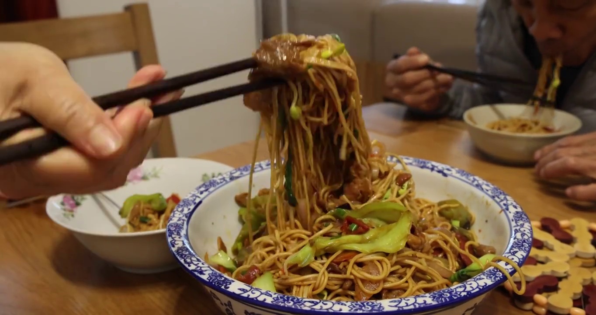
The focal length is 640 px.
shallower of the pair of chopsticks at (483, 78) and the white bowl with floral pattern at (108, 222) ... white bowl with floral pattern
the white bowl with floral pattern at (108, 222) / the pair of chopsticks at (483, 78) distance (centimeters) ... 50.7
